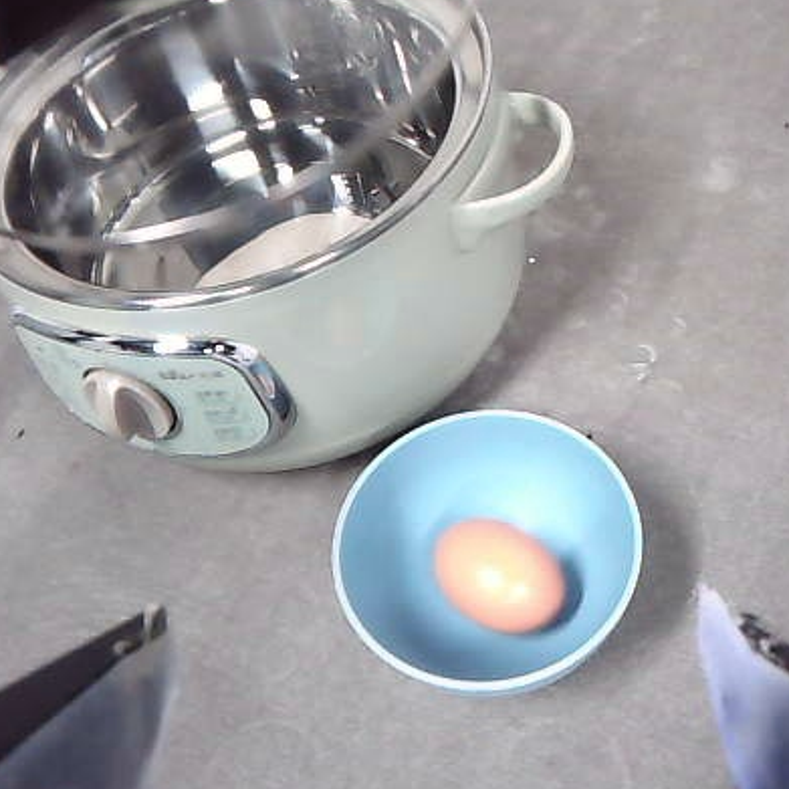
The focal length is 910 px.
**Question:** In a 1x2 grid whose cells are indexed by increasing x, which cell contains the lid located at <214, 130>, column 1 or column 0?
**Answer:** column 0

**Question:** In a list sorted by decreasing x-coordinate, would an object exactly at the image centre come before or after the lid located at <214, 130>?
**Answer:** before

